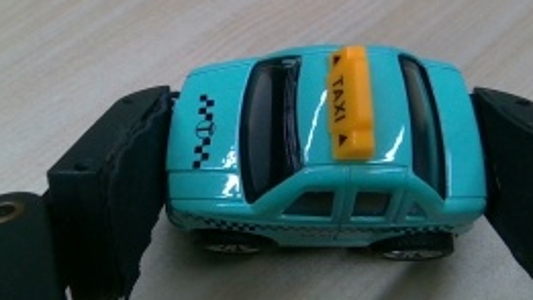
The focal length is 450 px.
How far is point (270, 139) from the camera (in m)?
0.08
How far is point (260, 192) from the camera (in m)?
0.08
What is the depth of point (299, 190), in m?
0.07
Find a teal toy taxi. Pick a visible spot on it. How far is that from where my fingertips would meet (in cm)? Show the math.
Where the fingertips would meet: at (321, 125), depth ≈ 11.4 cm
Teal toy taxi: at (323, 150), depth ≈ 7.3 cm
Ahead = object depth − fingertip depth = 7.3 − 11.4 = -4.1 cm
Right of the fingertips ≈ -0.3 cm
Down from the fingertips ≈ 0.1 cm
Distance = √(ahead² + right² + down²) = √((-4.1)² + (-0.3)² + 0.1²) = 4.1 cm
